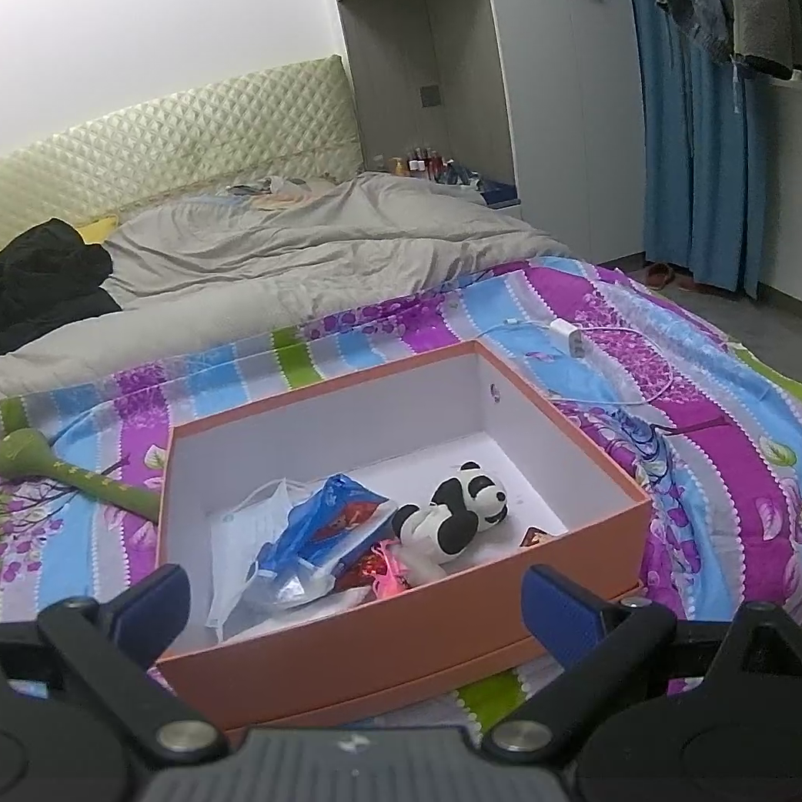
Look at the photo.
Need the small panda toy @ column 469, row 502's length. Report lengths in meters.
approximately 0.097 m
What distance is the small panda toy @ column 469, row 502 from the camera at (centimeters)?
approximately 48.9 cm
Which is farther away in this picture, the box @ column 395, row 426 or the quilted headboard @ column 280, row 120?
the quilted headboard
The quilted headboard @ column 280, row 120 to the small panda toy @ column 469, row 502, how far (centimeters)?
approximately 190.5 cm
